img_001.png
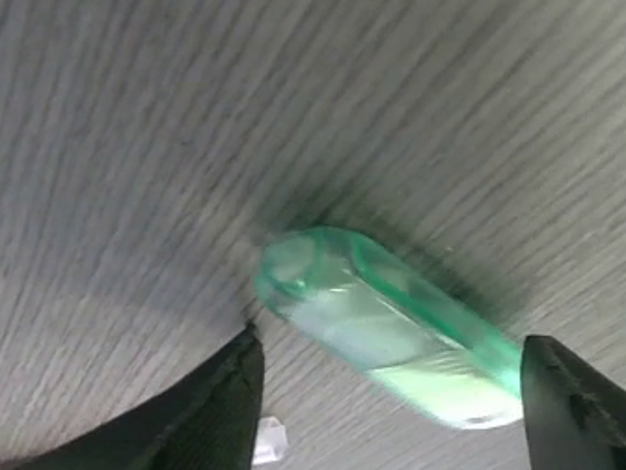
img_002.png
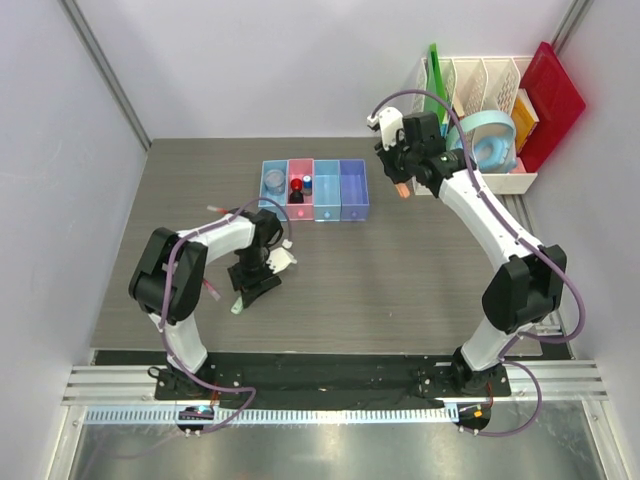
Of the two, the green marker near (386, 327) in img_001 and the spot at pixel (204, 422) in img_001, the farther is the green marker near (386, 327) in img_001.
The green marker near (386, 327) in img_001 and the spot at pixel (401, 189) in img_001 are 1.0 inches apart.
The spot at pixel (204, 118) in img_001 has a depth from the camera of 3.8 inches.
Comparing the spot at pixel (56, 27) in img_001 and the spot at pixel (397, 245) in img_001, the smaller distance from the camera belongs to the spot at pixel (56, 27) in img_001.
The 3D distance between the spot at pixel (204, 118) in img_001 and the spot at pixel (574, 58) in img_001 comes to 1.9 inches.
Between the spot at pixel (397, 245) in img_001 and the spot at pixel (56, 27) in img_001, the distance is 2.5 inches.
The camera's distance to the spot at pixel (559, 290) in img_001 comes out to 5.6 inches.
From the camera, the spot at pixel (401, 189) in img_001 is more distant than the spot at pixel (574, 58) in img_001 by 0.8 inches.
